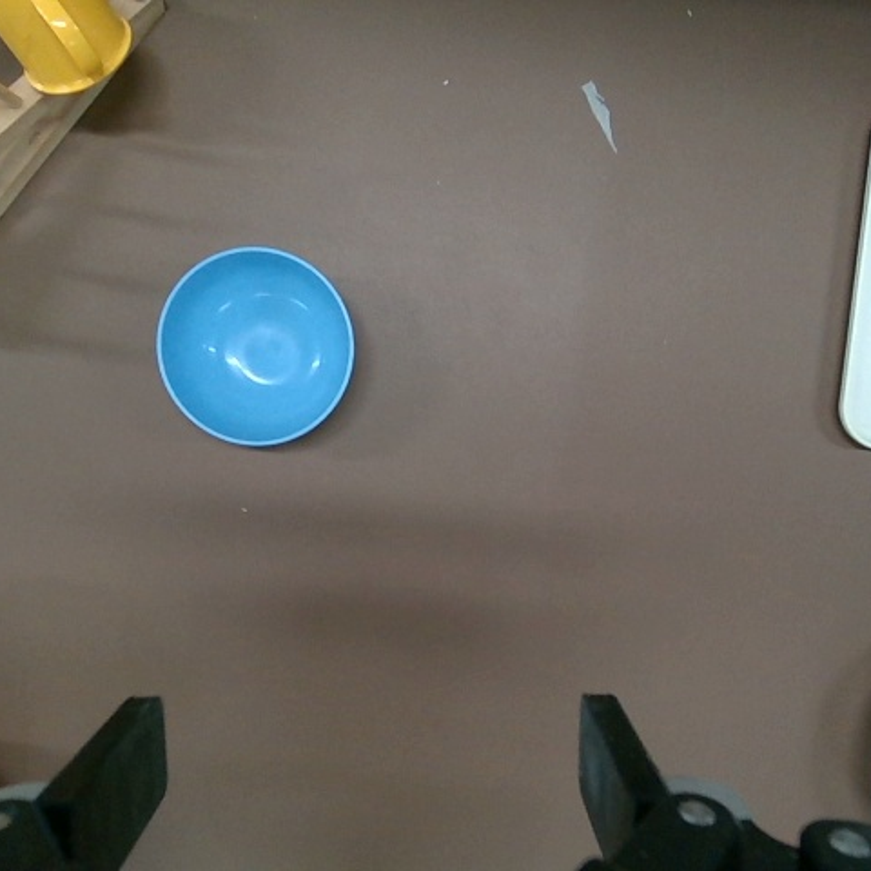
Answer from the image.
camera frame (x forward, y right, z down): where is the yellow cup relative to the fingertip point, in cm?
(24.5, -19.5, -29.7)

